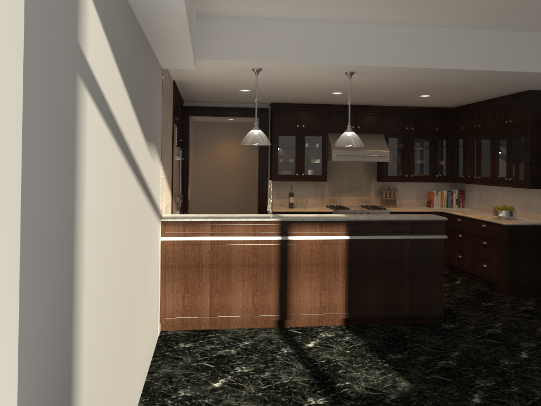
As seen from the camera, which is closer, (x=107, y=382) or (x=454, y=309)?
(x=107, y=382)

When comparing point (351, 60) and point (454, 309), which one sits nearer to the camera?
point (351, 60)

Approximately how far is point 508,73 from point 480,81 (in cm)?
46

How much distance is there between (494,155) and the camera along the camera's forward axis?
691 cm

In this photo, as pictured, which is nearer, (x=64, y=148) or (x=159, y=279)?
(x=64, y=148)

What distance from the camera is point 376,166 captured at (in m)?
8.29

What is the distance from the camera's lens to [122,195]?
259cm

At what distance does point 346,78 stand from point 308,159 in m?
2.54

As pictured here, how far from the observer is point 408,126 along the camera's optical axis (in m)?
7.99

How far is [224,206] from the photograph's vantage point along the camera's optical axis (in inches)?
455

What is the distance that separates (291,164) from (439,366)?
4.33 meters

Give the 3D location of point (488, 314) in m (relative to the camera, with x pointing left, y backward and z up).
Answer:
(-2.38, -5.45, -1.21)

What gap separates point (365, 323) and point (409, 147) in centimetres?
388

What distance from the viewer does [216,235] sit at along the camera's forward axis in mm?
4734

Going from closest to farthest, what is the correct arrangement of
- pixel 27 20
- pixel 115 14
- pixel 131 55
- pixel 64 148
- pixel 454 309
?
pixel 27 20 → pixel 64 148 → pixel 115 14 → pixel 131 55 → pixel 454 309

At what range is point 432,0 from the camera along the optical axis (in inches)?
155

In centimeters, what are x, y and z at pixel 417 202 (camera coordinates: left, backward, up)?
(-253, -843, 1)

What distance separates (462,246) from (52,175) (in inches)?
270

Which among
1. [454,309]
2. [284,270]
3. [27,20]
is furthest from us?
[454,309]

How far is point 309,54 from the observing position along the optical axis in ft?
15.2

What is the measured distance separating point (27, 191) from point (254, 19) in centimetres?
375

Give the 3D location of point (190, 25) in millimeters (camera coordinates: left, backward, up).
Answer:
(554, -3278, 1219)

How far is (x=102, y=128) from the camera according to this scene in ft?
6.77
